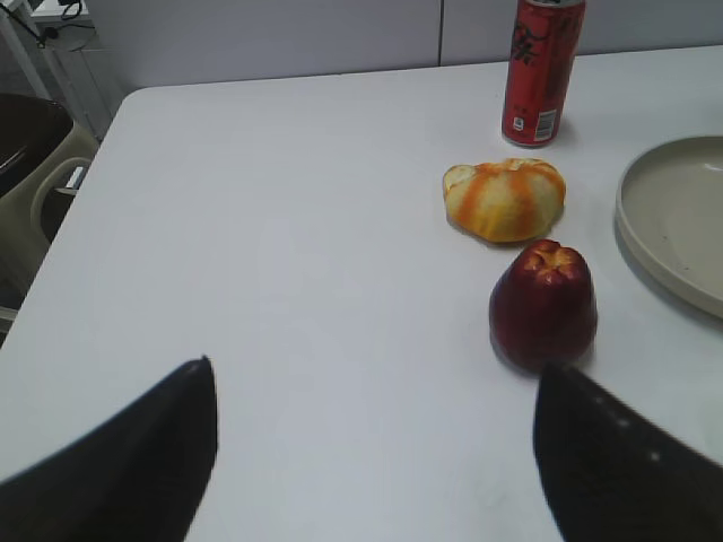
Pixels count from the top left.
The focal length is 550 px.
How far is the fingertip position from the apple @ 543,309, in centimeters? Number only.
23.8

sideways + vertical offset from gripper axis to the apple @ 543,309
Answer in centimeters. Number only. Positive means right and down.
(10.5, 7.9)

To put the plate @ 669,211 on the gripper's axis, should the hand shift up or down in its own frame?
down

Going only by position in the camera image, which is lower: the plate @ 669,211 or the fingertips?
the fingertips

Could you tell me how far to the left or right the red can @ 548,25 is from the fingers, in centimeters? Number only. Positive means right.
14.6

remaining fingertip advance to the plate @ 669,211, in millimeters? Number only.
342

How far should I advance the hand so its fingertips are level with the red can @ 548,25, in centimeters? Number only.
38.8

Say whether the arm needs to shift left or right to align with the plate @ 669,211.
right

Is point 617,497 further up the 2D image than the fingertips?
no

